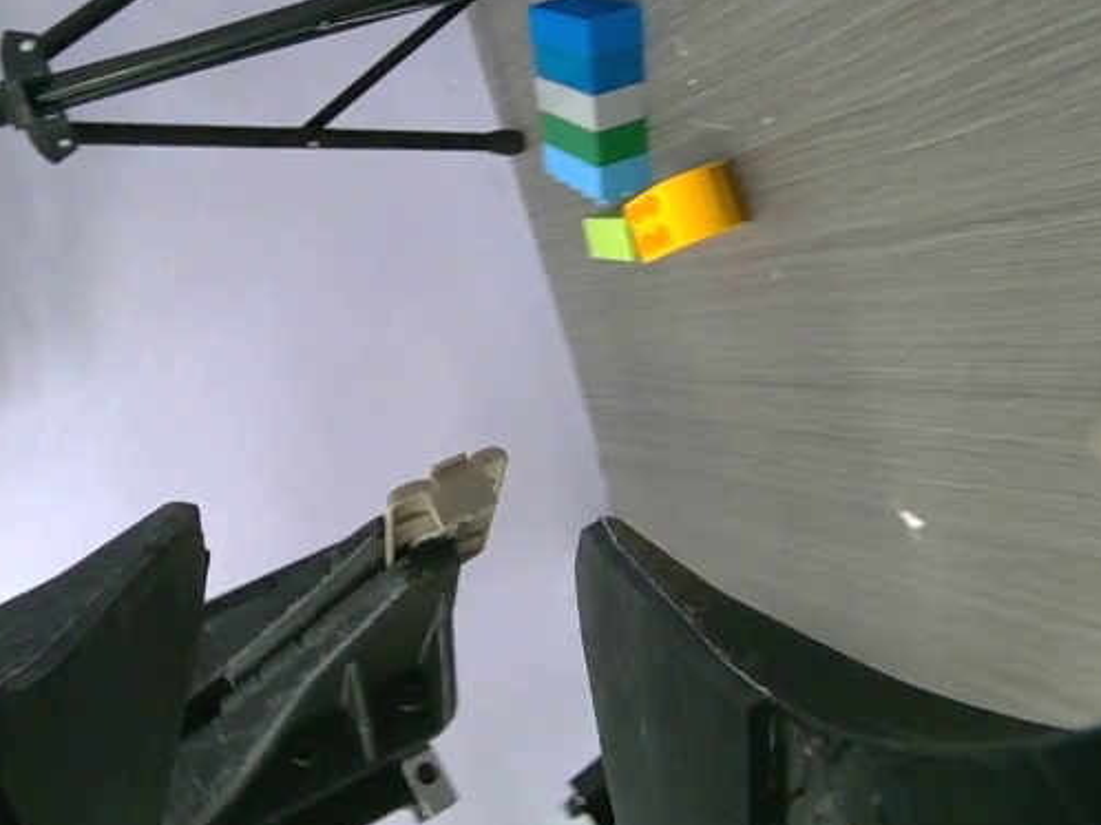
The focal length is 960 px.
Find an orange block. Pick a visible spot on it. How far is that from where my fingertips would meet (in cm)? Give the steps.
Where the fingertips would meet: pixel (390, 527), depth: about 14.9 cm
Orange block: pixel (688, 206), depth: about 44.6 cm
Forward = object depth - fingertip depth = 44.6 - 14.9 = 29.7 cm
Right of the fingertips: about 13.3 cm
Down from the fingertips: about -11.6 cm
Straight-line distance = sqrt(forward^2 + right^2 + down^2) = sqrt(29.7^2 + 13.3^2 + (-11.6)^2) = 34.5 cm
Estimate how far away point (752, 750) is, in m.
0.073
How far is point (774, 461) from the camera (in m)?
0.510
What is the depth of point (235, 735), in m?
0.218
